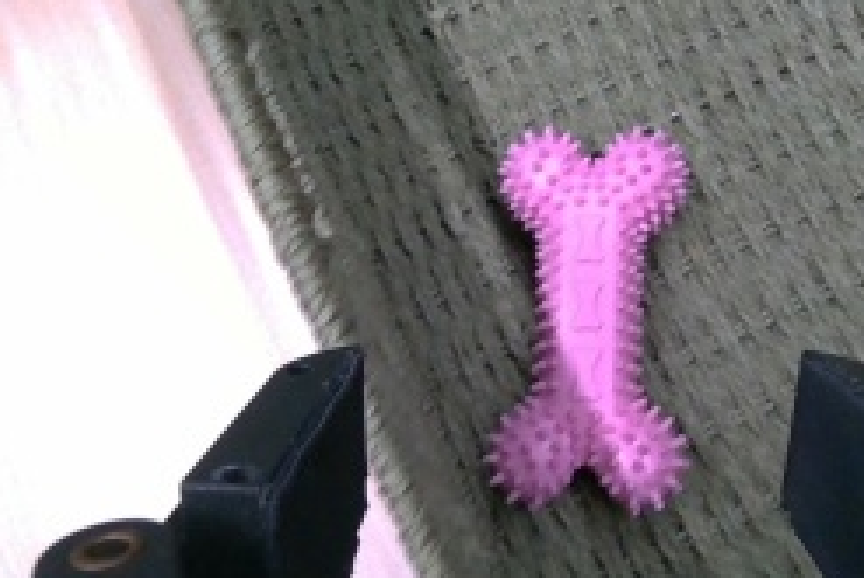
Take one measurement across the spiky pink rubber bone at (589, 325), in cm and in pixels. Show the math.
Actual size ≈ 9.3 cm
Endpoints: (589, 155), (589, 464)
Size in the image = 464 − 155 = 309 px
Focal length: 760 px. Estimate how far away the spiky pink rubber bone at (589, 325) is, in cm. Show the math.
Distance from the camera = focal length × actual size ÷ size in the image = 760 × 9.3 ÷ 309 = 22.9 cm
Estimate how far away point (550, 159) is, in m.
0.23
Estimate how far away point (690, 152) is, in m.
0.26
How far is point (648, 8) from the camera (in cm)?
27.4
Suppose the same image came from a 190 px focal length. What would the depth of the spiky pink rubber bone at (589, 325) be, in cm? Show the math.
Distance from the camera = focal length × actual size ÷ size in the image = 190 × 9.3 ÷ 309 = 5.7 cm
